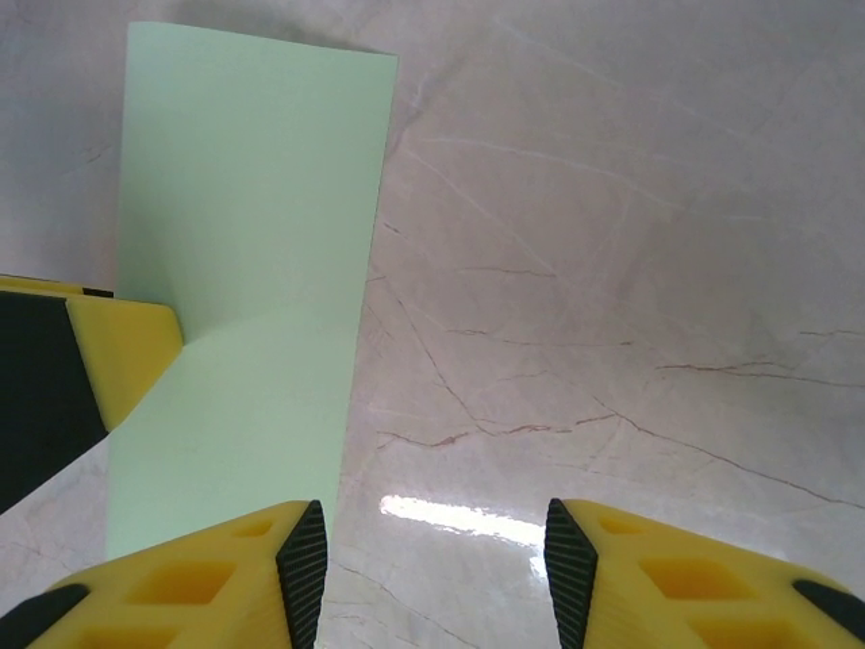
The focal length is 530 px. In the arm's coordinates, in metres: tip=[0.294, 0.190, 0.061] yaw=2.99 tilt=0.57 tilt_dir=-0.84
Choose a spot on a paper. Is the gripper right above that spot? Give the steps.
Paper: at (250, 203)
Going straight down, the gripper lands at: (521, 441)
Error right in the picture: about -0.090 m
Error up in the picture: about 0.066 m
Picture right, in the arm's axes = (cos(yaw), sin(yaw)) = (cos(2.99), sin(2.99)) = (-0.989, 0.151)
Picture up, in the arm's axes = (-sin(yaw), cos(yaw)) = (-0.151, -0.989)
Move = error right * picture right + error up * picture up = -0.090 * (-0.989, 0.151) + 0.066 * (-0.151, -0.989) = (0.079, -0.079) m
Goal = tip + move = (0.294, 0.190) + (0.079, -0.079) = (0.373, 0.111) m
Length of the move = sqrt(0.079^2 + (-0.079)^2) = 0.112 m
Lined up (within 0.02 m)? 0.112 >= 0.02, so no
